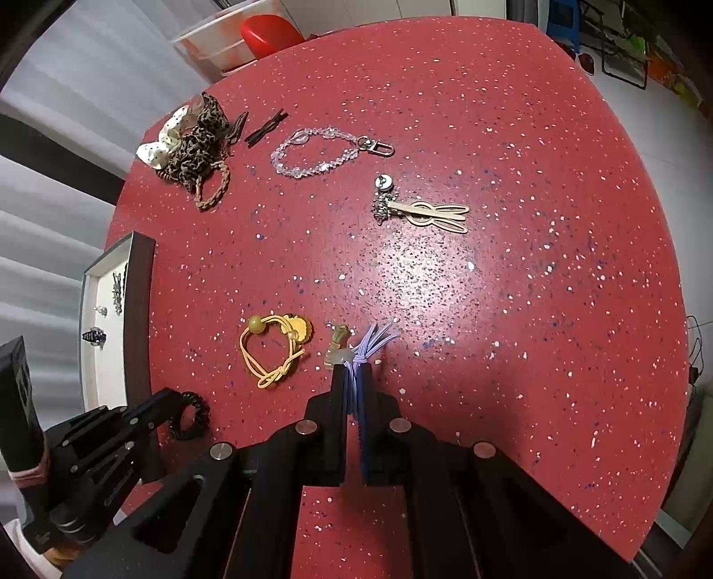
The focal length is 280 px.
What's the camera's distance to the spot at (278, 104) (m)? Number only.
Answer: 0.241
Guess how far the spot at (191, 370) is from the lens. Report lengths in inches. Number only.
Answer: 8.4
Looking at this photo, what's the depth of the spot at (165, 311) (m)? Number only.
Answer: 0.237
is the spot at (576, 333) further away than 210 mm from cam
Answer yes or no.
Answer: No
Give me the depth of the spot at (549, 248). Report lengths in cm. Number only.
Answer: 14.2
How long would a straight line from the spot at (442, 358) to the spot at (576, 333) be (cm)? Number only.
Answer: 9.5
